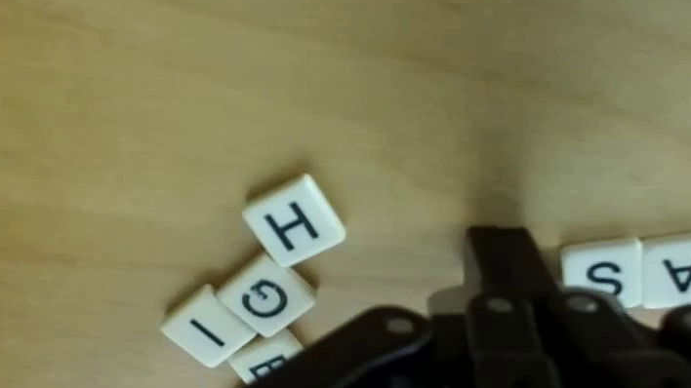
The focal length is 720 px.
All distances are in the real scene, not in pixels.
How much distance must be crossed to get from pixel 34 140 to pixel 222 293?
5.7 centimetres

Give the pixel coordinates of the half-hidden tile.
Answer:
[268,356]

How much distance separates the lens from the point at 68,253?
183 mm

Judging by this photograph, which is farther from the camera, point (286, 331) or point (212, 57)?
point (286, 331)

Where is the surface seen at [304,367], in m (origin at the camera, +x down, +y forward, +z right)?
(0.026, 0.109, -0.006)

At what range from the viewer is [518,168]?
16.4 centimetres

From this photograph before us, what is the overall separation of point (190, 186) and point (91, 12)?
0.044 m

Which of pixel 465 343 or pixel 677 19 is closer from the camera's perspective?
pixel 465 343

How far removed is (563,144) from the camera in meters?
0.160

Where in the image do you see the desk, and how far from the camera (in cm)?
(133, 46), 15.5 cm

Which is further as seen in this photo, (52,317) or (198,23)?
(52,317)

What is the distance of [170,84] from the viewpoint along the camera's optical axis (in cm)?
15.9

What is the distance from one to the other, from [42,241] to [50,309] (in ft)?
0.070

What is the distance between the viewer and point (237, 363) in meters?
0.190

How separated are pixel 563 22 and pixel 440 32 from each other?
25 millimetres

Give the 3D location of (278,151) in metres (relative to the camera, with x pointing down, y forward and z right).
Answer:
(-0.010, 0.165, -0.015)

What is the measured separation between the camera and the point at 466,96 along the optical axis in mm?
156

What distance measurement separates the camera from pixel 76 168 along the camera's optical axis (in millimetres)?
171

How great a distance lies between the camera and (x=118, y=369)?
0.658 feet
